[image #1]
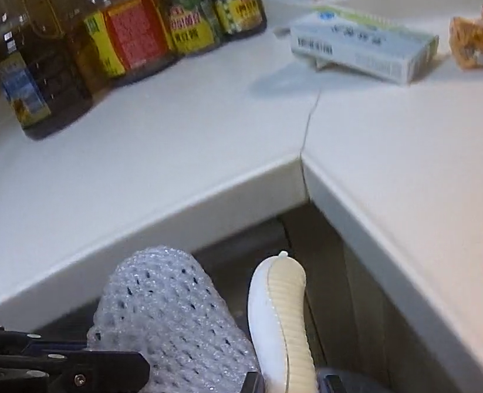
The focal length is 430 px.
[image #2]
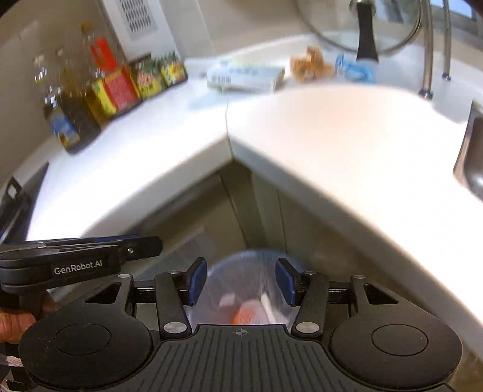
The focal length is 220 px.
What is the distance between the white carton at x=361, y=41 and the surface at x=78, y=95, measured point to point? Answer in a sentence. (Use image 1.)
Taking depth into account, the white carton at x=361, y=41 and the surface at x=78, y=95 are 381 millimetres apart.
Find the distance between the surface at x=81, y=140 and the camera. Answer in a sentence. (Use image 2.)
The image puts the surface at x=81, y=140 at a depth of 418 millimetres.
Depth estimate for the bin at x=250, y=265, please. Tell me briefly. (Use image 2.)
The scene depth at the bin at x=250, y=265 is 448 millimetres.
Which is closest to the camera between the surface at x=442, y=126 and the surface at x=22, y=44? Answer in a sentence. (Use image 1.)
The nearer to the camera, of the surface at x=442, y=126 and the surface at x=22, y=44, is the surface at x=442, y=126.
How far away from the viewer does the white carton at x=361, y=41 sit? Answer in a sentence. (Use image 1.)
Measured from the camera, the white carton at x=361, y=41 is 369 millimetres away.
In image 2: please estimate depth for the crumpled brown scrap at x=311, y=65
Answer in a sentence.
From where the picture was taken, the crumpled brown scrap at x=311, y=65 is about 325 millimetres away.
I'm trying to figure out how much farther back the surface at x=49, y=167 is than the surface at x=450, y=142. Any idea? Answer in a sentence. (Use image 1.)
Relative to the camera, the surface at x=49, y=167 is deeper than the surface at x=450, y=142 by 192 millimetres.
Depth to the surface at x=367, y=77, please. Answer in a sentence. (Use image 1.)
The camera sees the surface at x=367, y=77 at a depth of 388 millimetres.
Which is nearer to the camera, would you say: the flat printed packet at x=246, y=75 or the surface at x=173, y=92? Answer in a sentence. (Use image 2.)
Between the flat printed packet at x=246, y=75 and the surface at x=173, y=92, the one more in the foreground is the flat printed packet at x=246, y=75.
